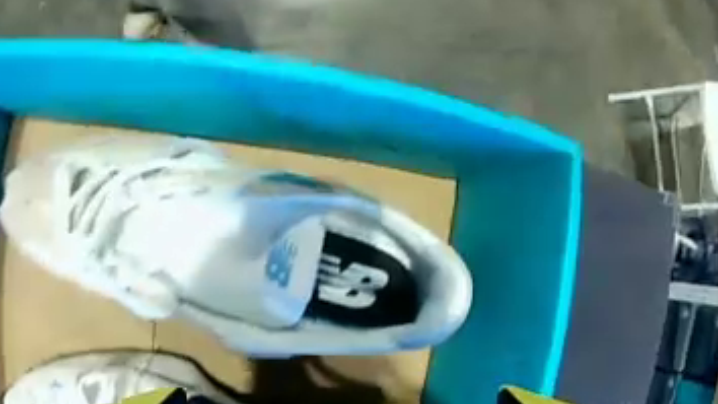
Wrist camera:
Question: I'm trying to figure out the layout here. Is the shoe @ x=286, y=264 on the left or the right of the shoebox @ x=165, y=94 in the photo?
Answer: right

Question: Pretend the robot grabs the shoebox and brings it to the black insole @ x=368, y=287. Does the gripper carry it left or right in the frame?
Answer: right

Question: The shoe wider than 0.1 m?
Answer: No.

Question: Which way, up or down in the image, would the shoebox have to slide to end up at the black insole?
Answer: down

Question: The shoebox is the goal: which vertical direction on screen gets the shoe there?
Answer: up

